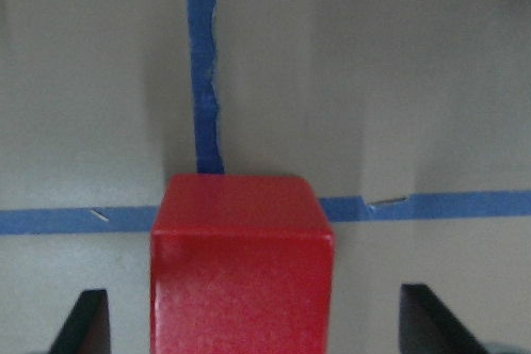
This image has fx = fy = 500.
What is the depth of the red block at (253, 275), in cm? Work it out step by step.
True size ≈ 4.7 cm
Endpoints: (151, 275), (331, 275)
Size in pixels = 331 - 151 = 180 px
Depth = focal length × true size / size in pixels = 500 × 4.7 / 180 = 13.1 cm
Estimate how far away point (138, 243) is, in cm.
18.6
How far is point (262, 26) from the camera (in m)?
0.167
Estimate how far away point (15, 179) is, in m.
0.183
